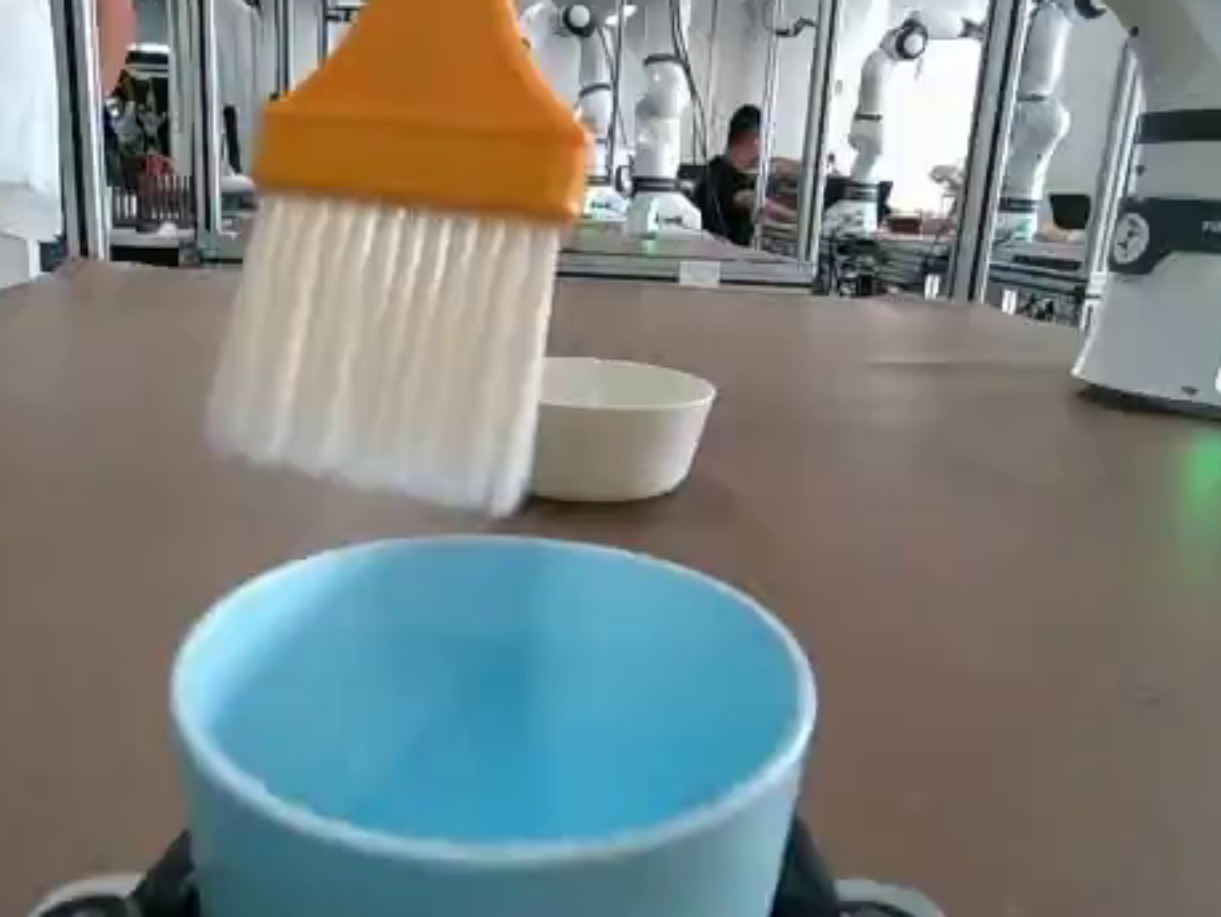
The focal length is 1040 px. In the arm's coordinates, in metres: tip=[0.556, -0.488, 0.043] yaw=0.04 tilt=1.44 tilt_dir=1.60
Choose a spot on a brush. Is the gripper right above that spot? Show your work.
Brush: at (409, 214)
Spot straight below the gripper: (512, 803)
Offset right in the image: about -0.018 m
Offset up in the image: about 0.022 m
Image right, in the arm's axes = (cos(yaw), sin(yaw)) = (cos(0.04), sin(0.04)) = (0.999, 0.040)
Image up, in the arm's axes = (-sin(yaw), cos(yaw)) = (-0.040, 0.999)
Move = offset right * image right + offset up * image up = -0.018 * (0.999, 0.040) + 0.022 * (-0.040, 0.999) = (-0.019, 0.021) m
Target = tip + move = (0.556, -0.488) + (-0.019, 0.021) = (0.537, -0.467) m
Distance to move = sqrt((-0.019)^2 + 0.021^2) = 0.028 m
Lined up (within 0.02 m)? 0.028 >= 0.02, so no
